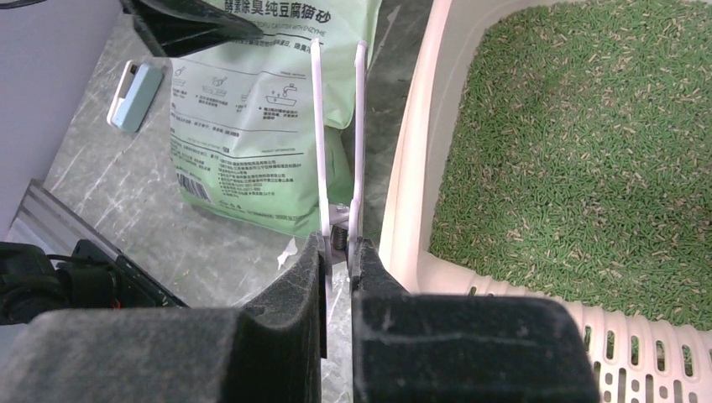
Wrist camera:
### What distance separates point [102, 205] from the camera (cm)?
about 54.9 centimeters

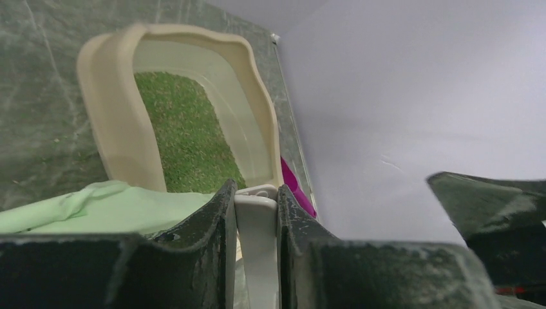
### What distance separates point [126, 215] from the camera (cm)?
about 23.2 centimeters

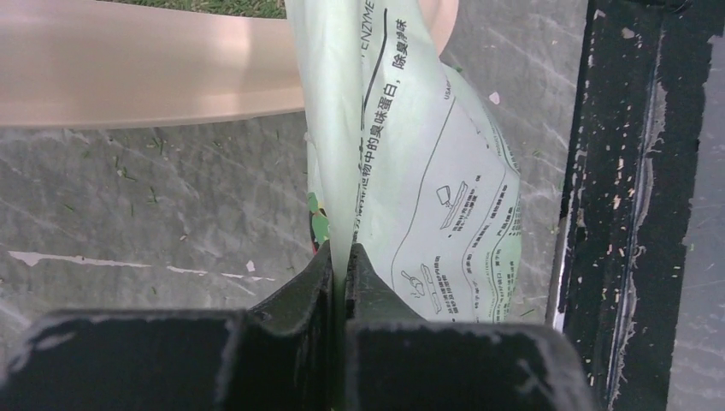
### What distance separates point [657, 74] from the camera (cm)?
about 32.0 centimeters

